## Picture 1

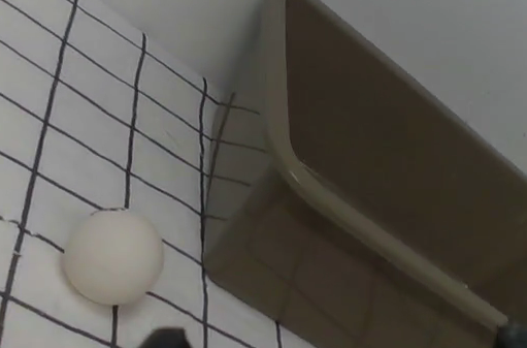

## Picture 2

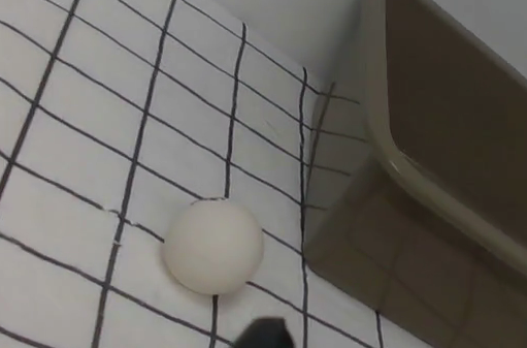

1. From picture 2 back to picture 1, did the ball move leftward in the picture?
yes
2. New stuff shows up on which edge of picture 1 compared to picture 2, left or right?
right
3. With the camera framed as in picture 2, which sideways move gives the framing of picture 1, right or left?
right
